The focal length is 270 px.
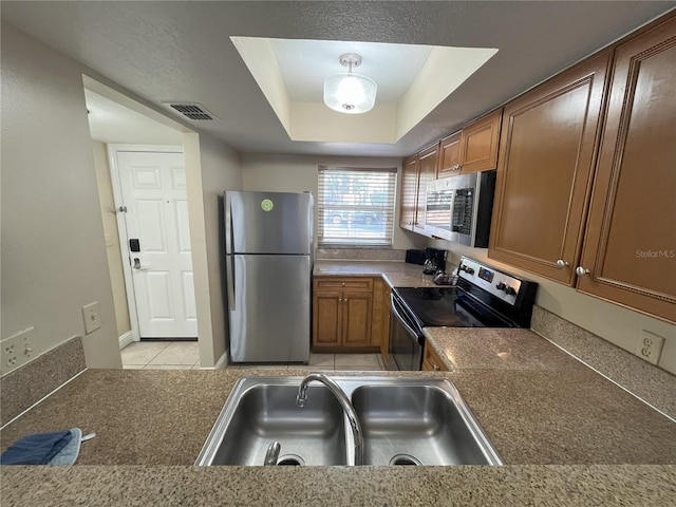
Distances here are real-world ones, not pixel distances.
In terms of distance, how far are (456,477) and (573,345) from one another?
3.80ft

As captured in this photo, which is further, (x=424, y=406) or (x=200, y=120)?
(x=200, y=120)

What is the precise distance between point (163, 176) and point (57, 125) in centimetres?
198

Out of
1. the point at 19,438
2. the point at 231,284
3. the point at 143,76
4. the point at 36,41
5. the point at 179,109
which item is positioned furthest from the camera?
the point at 231,284

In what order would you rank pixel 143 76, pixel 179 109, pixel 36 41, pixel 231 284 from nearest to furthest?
pixel 36 41, pixel 143 76, pixel 179 109, pixel 231 284

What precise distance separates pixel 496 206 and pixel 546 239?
1.20ft

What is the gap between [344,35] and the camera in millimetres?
922

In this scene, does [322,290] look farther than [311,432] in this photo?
Yes

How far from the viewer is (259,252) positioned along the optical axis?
2.51 m

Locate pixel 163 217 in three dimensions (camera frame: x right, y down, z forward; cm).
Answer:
(-185, -38, 284)

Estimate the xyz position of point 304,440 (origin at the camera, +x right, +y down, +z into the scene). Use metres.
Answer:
(-0.14, 0.77, 1.10)

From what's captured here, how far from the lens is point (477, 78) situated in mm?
1179

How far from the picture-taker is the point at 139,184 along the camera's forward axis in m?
2.77

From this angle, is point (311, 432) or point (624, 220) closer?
point (624, 220)

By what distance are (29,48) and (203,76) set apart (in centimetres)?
54

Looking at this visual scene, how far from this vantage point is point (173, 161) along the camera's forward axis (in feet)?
9.01

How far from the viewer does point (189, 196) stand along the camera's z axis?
2.18m

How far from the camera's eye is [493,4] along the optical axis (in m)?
0.75

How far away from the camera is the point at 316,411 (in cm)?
112

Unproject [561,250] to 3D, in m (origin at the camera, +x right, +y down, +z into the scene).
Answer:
(0.87, -0.01, 1.04)

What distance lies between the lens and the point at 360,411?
3.55ft

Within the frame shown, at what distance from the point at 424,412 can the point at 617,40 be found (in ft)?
4.74

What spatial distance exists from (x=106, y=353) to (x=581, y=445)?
5.88 feet
